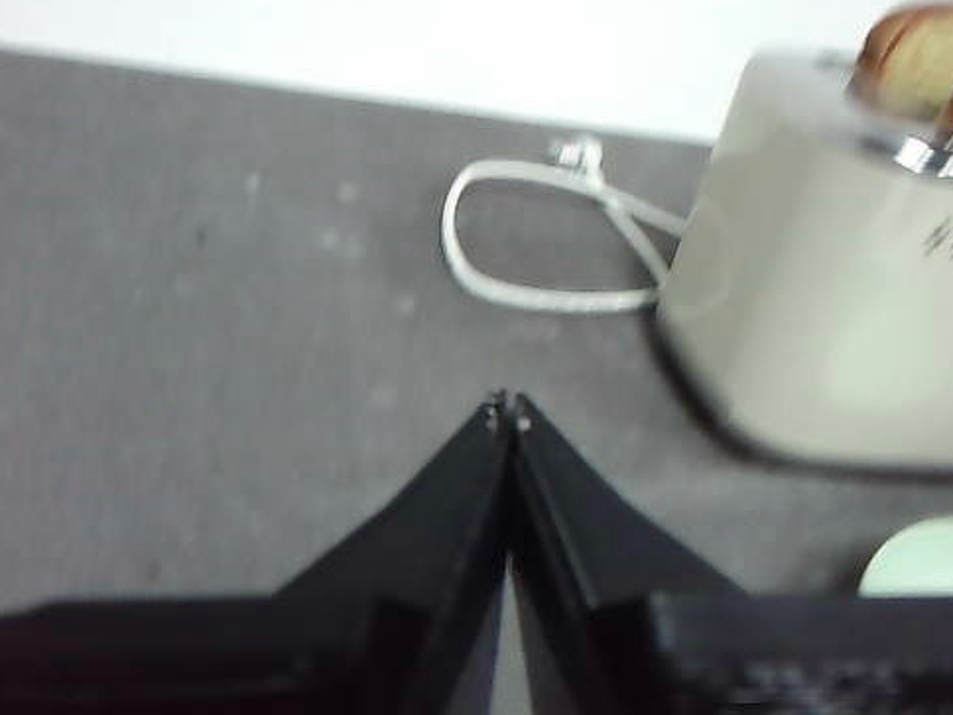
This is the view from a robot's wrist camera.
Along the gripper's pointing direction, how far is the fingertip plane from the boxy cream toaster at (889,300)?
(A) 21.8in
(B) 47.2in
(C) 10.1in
(C)
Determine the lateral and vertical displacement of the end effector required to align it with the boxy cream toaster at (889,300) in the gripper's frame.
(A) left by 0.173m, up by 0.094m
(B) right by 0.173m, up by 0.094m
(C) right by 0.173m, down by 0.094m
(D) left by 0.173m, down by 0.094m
(C)
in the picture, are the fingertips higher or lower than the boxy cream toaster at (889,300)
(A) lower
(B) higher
(A)
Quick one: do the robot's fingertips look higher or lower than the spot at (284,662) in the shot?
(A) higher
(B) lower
(A)
